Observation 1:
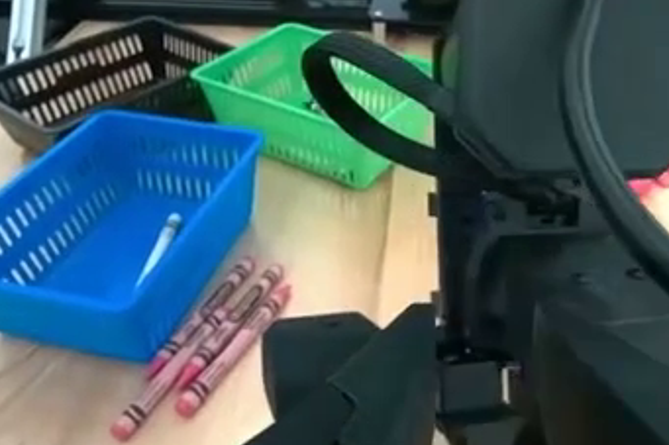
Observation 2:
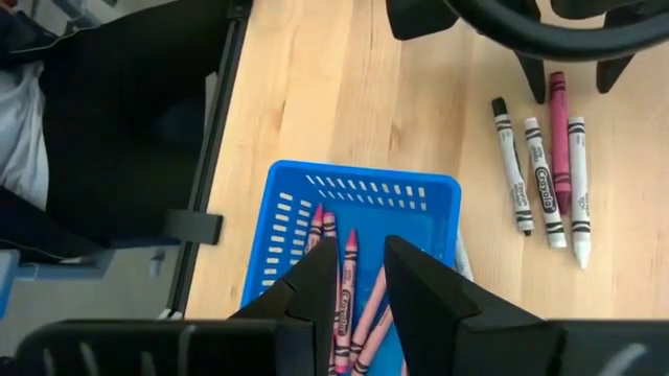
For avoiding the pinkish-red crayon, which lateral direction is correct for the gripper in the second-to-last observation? right
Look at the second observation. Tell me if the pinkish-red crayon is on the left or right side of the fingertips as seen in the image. right
